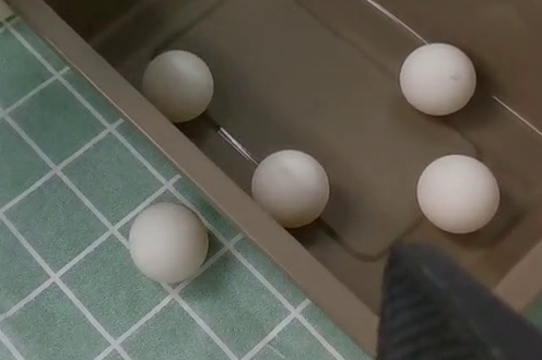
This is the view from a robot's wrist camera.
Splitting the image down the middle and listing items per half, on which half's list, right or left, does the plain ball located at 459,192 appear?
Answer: Right.
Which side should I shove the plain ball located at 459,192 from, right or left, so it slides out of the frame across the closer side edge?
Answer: Left.
